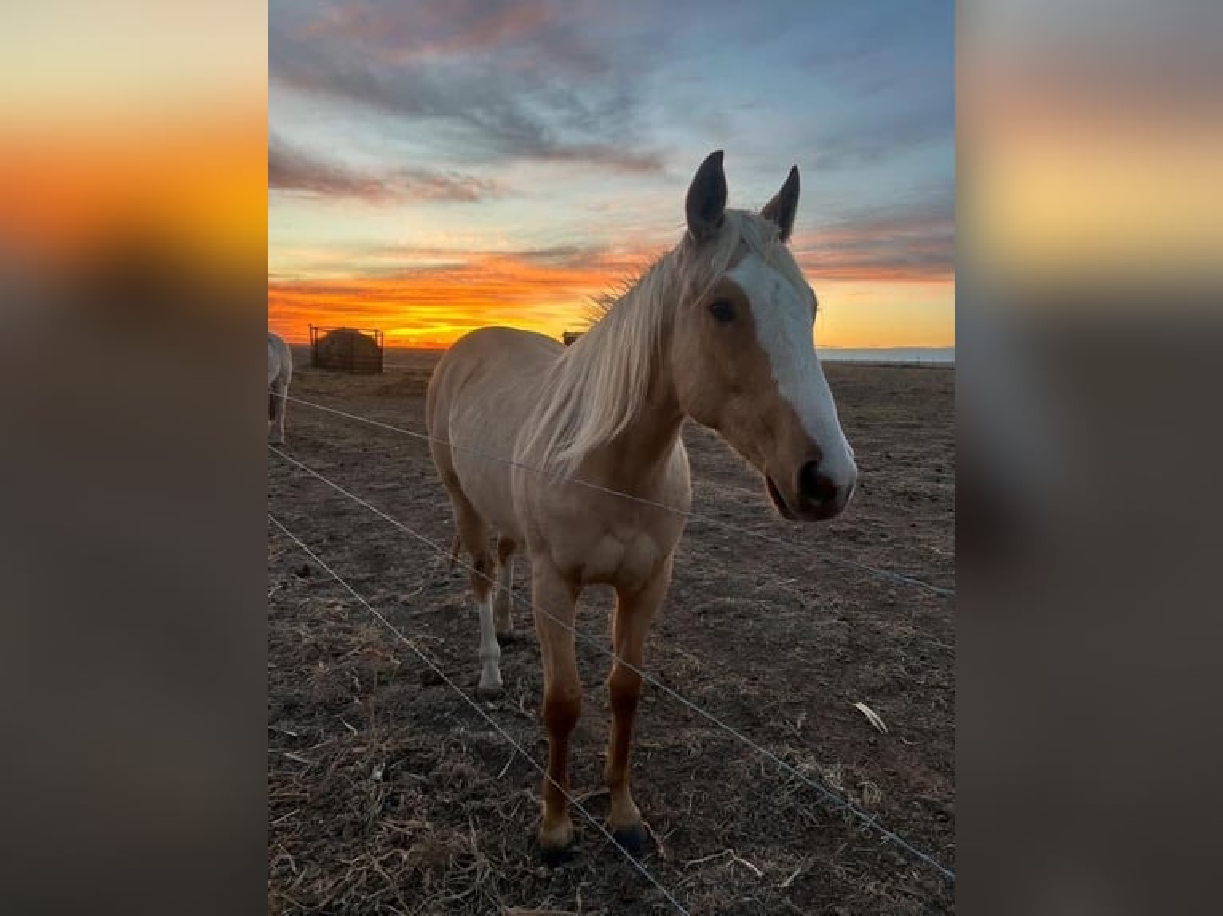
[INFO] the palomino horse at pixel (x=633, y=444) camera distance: 2.170 m.
